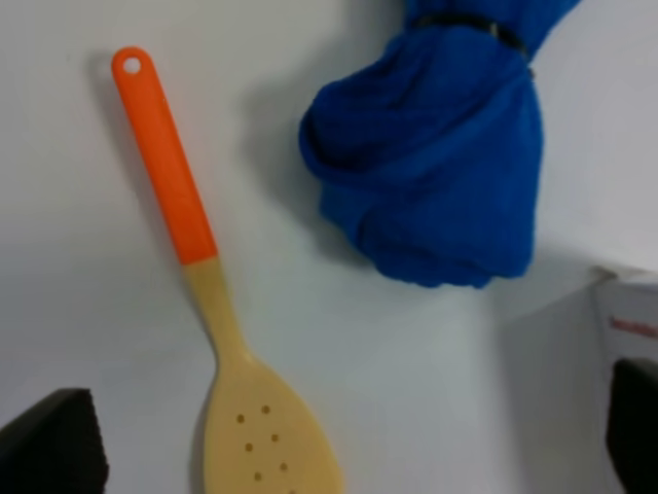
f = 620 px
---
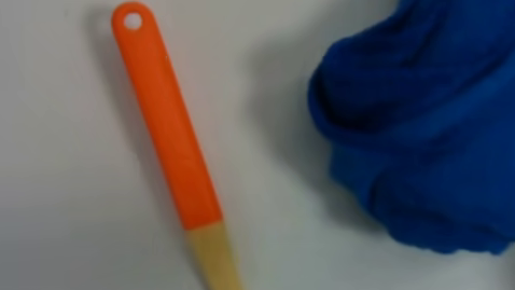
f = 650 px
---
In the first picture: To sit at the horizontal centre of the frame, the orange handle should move right.
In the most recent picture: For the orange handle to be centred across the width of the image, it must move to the right.
